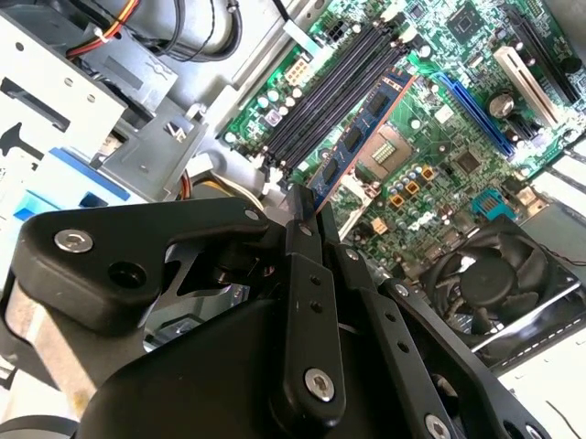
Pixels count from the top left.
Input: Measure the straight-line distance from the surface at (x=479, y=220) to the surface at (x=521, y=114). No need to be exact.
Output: 102 millimeters
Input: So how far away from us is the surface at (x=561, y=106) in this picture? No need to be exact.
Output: 310 millimeters
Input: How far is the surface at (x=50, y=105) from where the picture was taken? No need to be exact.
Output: 157 millimeters
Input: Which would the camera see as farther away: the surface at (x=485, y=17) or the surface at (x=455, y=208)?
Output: the surface at (x=455, y=208)
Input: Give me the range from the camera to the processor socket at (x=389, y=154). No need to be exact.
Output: 327 millimeters
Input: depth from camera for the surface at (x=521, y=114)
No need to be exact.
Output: 314 millimeters
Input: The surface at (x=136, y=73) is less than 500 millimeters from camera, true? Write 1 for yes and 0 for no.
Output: 1
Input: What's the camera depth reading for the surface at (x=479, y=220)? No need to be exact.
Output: 351 millimeters
